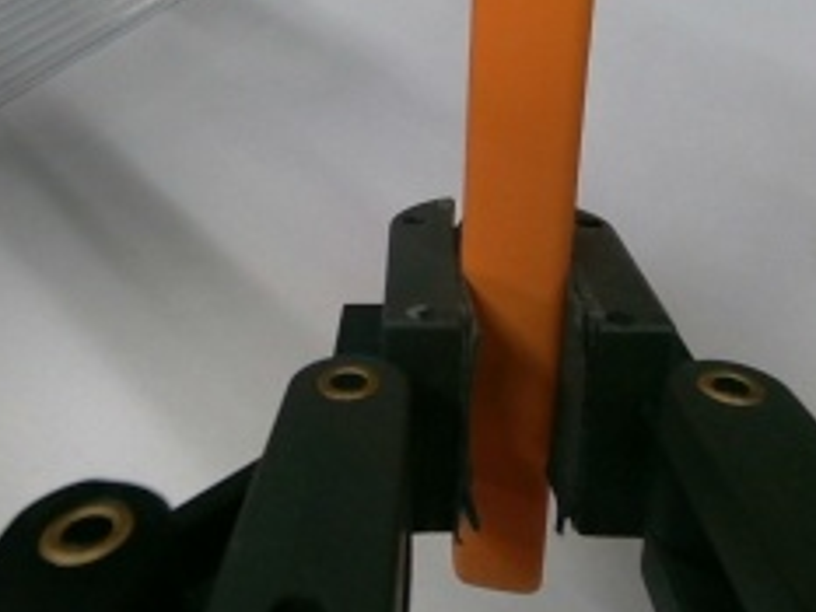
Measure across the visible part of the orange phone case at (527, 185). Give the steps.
Physical size ~ 1.2 cm
Opposite edges: (468, 181), (576, 190)
Size in the image = sqrt((576 - 468)**2 + (190 - 181)**2) = 108 px
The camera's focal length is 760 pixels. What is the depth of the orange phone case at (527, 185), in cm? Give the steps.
Depth = focal length * physical size / size in the image = 760 * 1.2 / 108 = 8.4 cm
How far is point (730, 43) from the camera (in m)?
0.227
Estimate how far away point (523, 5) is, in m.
0.076
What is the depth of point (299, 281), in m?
0.194
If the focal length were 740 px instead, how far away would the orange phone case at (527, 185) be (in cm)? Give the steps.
Depth = focal length * physical size / size in the image = 740 * 1.2 / 108 = 8.2 cm
